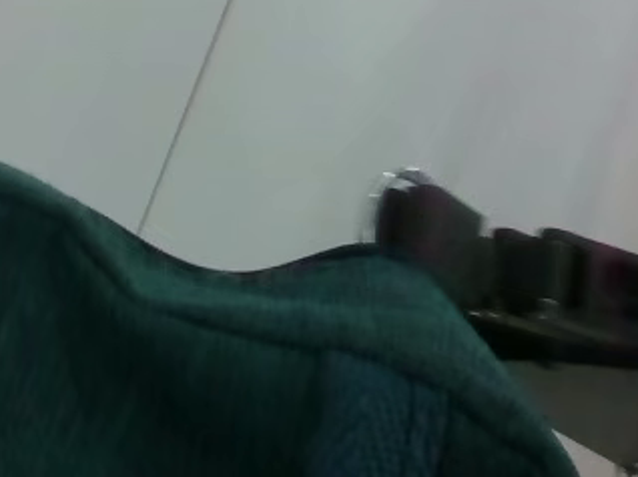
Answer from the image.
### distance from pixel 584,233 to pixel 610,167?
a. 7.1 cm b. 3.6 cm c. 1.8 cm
a. 7.1 cm

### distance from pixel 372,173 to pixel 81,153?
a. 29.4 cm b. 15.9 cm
a. 29.4 cm

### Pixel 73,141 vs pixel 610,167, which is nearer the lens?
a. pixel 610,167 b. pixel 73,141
b. pixel 73,141

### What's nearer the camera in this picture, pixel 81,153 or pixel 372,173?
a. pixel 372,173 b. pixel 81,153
b. pixel 81,153

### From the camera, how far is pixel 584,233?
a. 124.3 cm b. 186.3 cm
a. 124.3 cm

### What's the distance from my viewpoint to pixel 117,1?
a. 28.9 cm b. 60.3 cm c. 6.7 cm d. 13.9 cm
b. 60.3 cm

